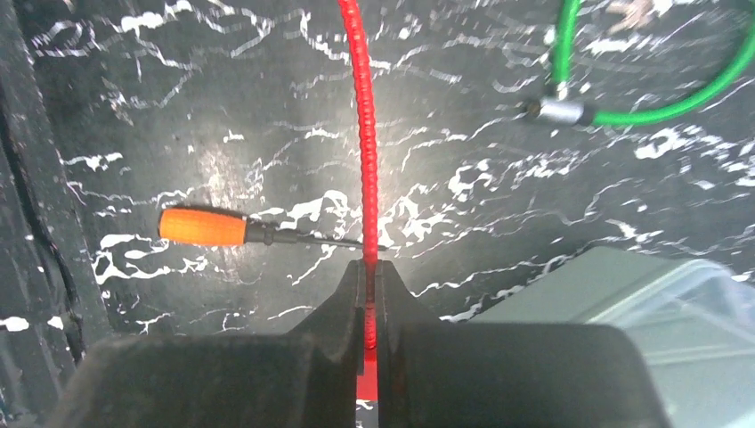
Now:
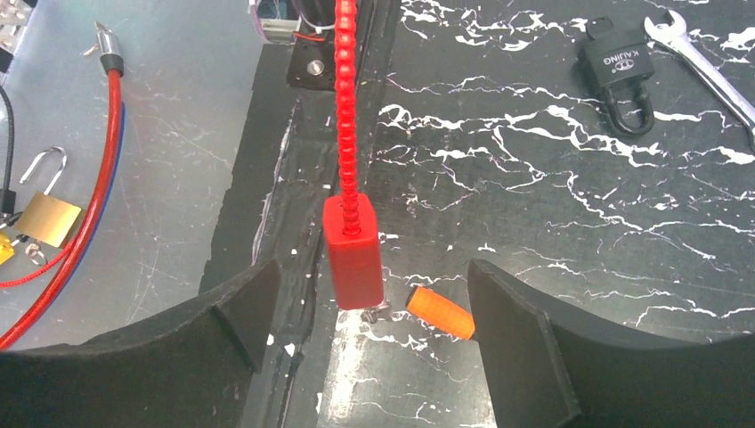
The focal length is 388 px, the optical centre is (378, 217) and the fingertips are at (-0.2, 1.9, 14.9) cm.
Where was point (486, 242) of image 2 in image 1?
[230, 129]
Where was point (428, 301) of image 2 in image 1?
[180, 224]
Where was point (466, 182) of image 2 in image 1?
[179, 58]
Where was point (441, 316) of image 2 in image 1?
[201, 235]
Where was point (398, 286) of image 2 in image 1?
[148, 213]
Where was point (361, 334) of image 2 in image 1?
[131, 277]
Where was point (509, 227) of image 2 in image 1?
[250, 104]
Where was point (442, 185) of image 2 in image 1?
[149, 71]
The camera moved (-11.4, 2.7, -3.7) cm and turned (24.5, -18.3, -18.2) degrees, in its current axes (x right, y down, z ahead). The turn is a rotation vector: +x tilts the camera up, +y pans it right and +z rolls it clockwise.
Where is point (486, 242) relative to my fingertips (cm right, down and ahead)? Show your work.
Same point in image 1: (230, 129)
Lens distortion: small
With the camera's turn undone = (230, 129) rotated by (-24.5, 18.3, 18.2) degrees = (368, 277)
Disparity in x = 368 - 486 = -118 px
Pixels from centre = 368 - 378 = -10 px
Depth = (focal length · move right - pixels from centre · move ahead) / disparity = (388 · (-11.4) - (-10) · (-3.7)) / (-118) = (-4423.2 - 37) / (-118) = -4460.2 / (-118) = 37.8 cm
Right of the camera = (x - centre x) · depth / focal length = (486 - 378) · 37.8 / 388 = 10.5 cm
Down from the camera = (y - centre y) · depth / focal length = (242 - 217) · 37.8 / 388 = 2.4 cm
From the fingertips = (right, down, depth) - fingertips = (10.5, 2.4, 37.8) - (-0.2, 1.9, 14.9) = (10.7, 0.5, 22.9) cm
If I closed now, would that point be between the fingertips? no
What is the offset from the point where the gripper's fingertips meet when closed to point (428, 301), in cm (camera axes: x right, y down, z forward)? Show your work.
Same point in image 1: (180, 224)
Lens distortion: small
With the camera's turn undone = (180, 224) rotated by (-24.5, 18.3, 18.2) degrees = (291, 346)
Disparity in x = 291 - 428 = -137 px
Pixels from centre = 291 - 378 = -87 px
Depth = (focal length · move right - pixels from centre · move ahead) / disparity = (388 · (-11.4) - (-87) · (-3.7)) / (-137) = (-4423.2 - 321.9) / (-137) = -4745.1 / (-137) = 34.6 cm
Right of the camera = (x - centre x) · depth / focal length = (428 - 378) · 34.6 / 388 = 4.5 cm
Down from the camera = (y - centre y) · depth / focal length = (301 - 217) · 34.6 / 388 = 7.5 cm
From the fingertips = (right, down, depth) - fingertips = (4.5, 7.5, 34.6) - (-0.2, 1.9, 14.9) = (4.7, 5.6, 19.7) cm
If I closed now, would that point be between the fingertips? no
